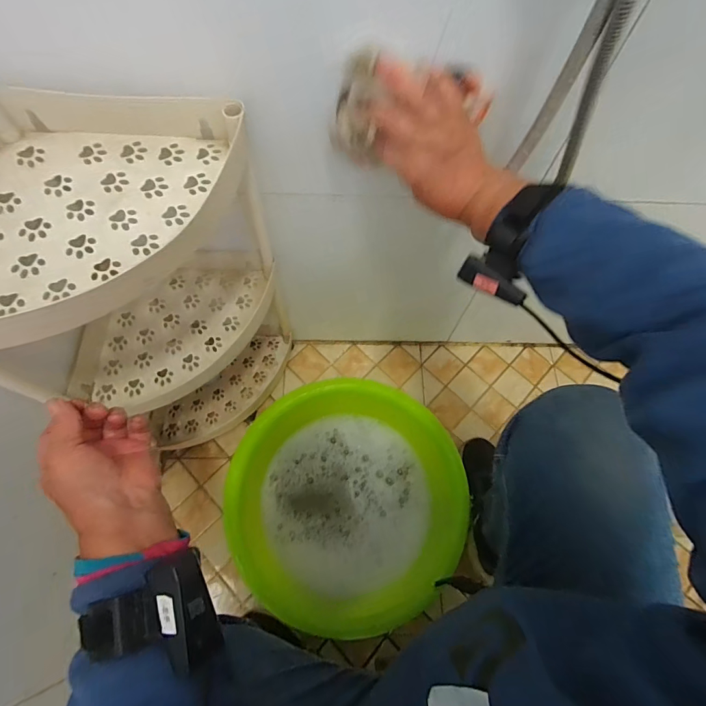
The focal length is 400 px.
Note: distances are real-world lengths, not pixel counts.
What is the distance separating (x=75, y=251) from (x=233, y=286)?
273 millimetres

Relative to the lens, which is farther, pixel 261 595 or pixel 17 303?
pixel 261 595

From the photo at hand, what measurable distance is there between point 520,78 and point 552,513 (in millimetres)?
426

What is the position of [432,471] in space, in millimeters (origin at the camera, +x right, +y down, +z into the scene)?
(138, 206, 702)

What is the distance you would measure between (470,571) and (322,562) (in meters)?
0.264

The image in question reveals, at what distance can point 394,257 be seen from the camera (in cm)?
75.4

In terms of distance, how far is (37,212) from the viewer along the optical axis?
0.375m

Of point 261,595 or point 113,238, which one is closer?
point 113,238

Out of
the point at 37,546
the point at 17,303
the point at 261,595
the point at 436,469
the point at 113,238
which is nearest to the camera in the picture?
the point at 17,303

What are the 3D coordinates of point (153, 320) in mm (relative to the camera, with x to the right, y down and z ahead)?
(-296, -49, 600)

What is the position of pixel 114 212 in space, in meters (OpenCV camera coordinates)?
(-0.227, -0.133, 0.383)

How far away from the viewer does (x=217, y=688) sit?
0.274 m

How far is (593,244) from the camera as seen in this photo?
1.024 feet

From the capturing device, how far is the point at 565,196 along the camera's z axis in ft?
1.129

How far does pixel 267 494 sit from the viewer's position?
0.730m

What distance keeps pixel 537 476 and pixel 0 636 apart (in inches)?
22.45

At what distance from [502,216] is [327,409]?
0.452m

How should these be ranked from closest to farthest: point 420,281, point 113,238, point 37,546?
1. point 113,238
2. point 37,546
3. point 420,281

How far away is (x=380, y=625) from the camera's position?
58.5 cm

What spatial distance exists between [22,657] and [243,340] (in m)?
0.420

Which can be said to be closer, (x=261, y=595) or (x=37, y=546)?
(x=37, y=546)

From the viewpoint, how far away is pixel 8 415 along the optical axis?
0.437 meters

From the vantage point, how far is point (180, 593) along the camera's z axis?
0.261m
